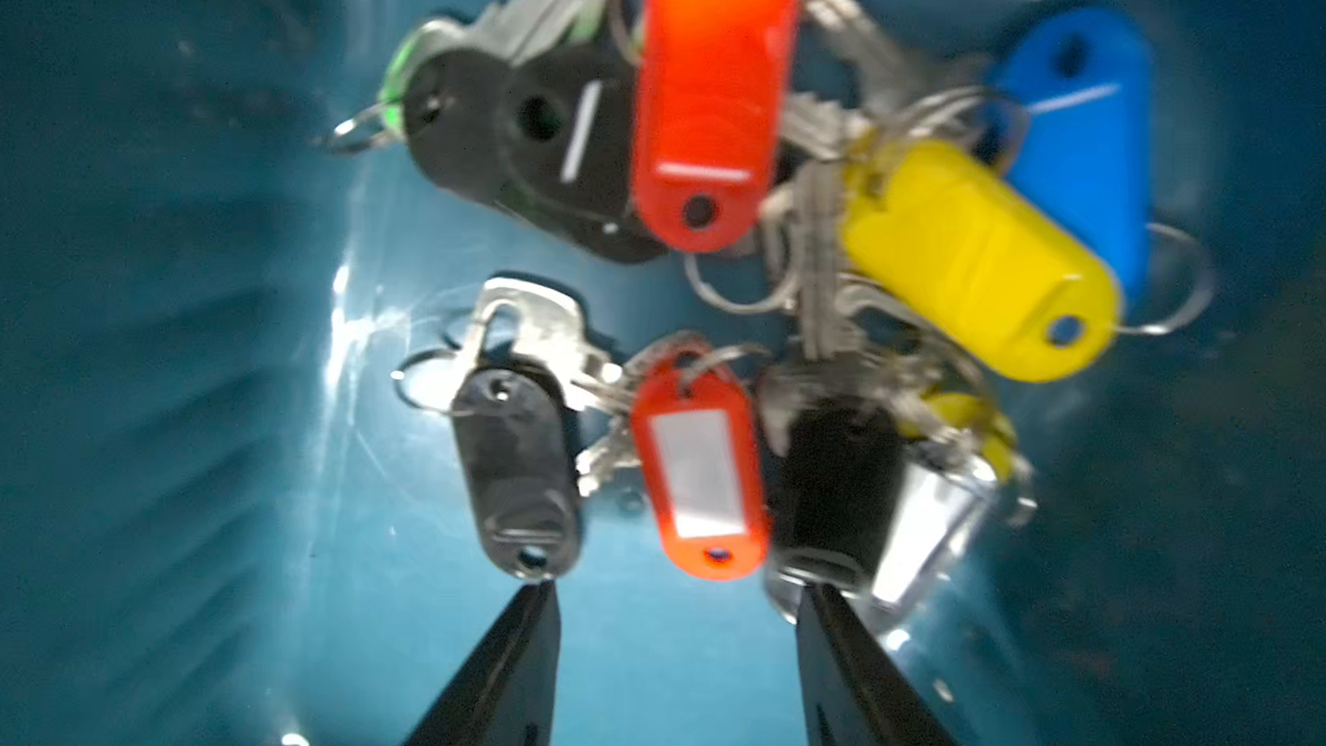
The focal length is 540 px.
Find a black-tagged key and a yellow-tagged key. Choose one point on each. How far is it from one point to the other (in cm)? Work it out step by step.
Black-tagged key: pixel (511, 433), depth ≈ 9.7 cm
Yellow-tagged key: pixel (957, 245), depth ≈ 8.0 cm
Offset across the image ≈ 7.9 cm
Depth offset = 9.7 - 8.0 = 1.7 cm
Straight-line distance = √(offset across the image² + depth offset²) = √(7.9² + 1.7²) = 8.1 cm
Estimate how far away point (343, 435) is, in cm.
10.8
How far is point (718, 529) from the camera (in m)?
0.101
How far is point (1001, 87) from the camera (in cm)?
7.9
